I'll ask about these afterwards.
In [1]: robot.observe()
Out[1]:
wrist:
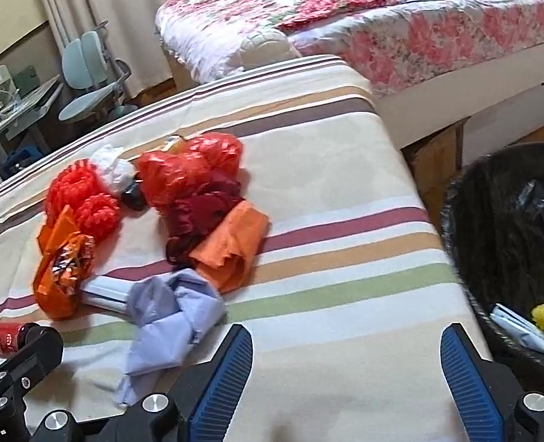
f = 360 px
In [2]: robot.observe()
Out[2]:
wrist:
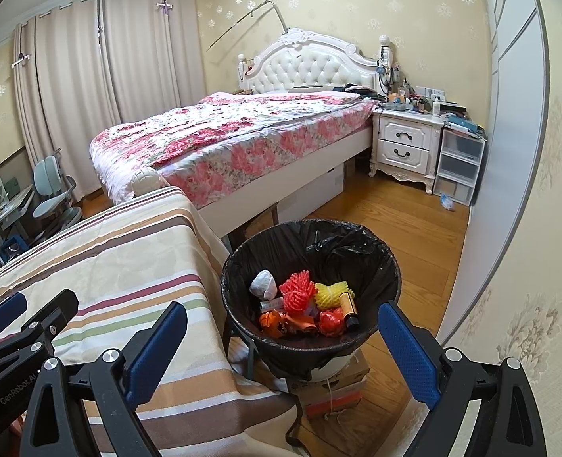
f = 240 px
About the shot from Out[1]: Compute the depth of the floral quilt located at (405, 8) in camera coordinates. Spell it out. sixty-seven centimetres
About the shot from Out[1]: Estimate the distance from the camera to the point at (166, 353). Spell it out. fourteen centimetres
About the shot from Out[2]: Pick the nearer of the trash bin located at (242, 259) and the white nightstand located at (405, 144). the trash bin
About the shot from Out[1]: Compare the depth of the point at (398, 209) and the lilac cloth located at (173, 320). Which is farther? the point at (398, 209)
